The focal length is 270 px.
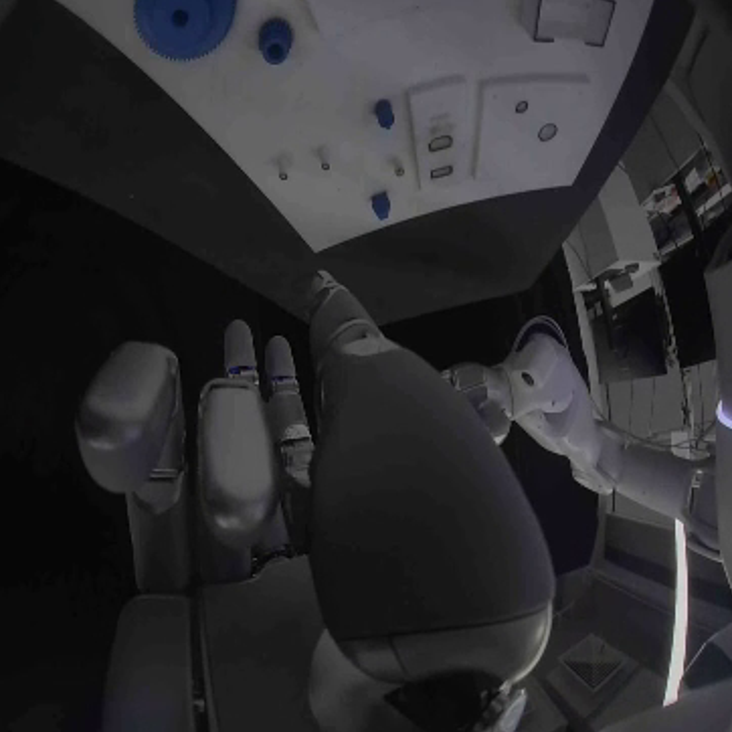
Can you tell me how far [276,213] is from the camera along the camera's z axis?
295 millimetres

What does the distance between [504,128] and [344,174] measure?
169 millimetres

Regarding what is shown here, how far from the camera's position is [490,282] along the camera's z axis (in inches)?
23.51

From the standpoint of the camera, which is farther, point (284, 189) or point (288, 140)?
point (284, 189)

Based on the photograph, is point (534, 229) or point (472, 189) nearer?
point (472, 189)

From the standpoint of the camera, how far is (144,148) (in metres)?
0.158

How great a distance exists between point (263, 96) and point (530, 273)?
623 mm

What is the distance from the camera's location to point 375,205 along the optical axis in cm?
29.7

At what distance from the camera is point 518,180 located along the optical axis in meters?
0.293

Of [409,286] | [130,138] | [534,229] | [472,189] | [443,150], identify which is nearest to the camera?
[130,138]

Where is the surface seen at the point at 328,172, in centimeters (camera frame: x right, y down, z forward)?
(-3.5, -16.2, 25.7)

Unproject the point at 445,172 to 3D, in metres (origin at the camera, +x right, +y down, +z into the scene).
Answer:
(0.091, -0.172, 0.271)

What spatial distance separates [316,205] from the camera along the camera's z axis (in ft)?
0.974

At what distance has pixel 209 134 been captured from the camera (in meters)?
0.177

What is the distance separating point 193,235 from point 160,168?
0.101 m

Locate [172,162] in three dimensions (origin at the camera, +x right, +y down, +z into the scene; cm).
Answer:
(-17.3, -15.7, 18.5)

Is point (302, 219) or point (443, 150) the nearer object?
point (443, 150)

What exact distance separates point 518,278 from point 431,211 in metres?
0.371

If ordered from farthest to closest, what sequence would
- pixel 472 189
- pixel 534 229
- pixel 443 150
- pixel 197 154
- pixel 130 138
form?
pixel 534 229 → pixel 472 189 → pixel 443 150 → pixel 197 154 → pixel 130 138

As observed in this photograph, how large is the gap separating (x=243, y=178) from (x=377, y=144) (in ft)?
0.443

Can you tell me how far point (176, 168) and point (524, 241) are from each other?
0.529 meters

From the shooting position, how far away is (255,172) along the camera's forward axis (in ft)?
0.757

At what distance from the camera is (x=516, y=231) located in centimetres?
41.0
